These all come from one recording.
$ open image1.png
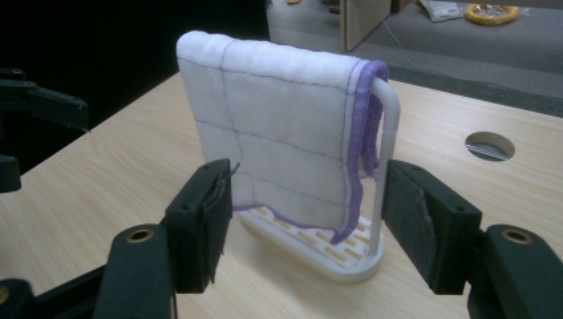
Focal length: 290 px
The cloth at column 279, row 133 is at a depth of 18 centimetres.
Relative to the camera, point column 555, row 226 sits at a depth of 26 centimetres.
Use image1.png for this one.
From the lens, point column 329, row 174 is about 18 centimetres away.
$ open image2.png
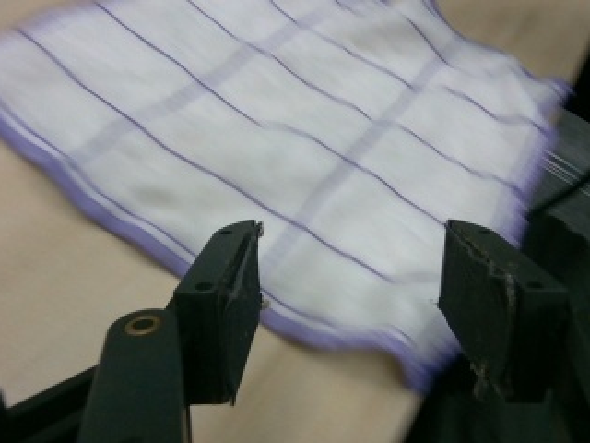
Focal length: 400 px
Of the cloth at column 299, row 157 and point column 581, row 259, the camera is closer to the cloth at column 299, row 157.
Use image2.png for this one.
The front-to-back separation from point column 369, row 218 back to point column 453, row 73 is 8 centimetres.
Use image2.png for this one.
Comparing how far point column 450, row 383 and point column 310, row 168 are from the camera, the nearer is point column 310, row 168.
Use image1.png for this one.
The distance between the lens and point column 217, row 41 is 18 centimetres.
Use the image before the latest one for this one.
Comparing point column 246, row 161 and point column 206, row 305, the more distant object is point column 206, row 305.
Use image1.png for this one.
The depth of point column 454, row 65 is 150 centimetres.
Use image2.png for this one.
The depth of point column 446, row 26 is 30 centimetres.
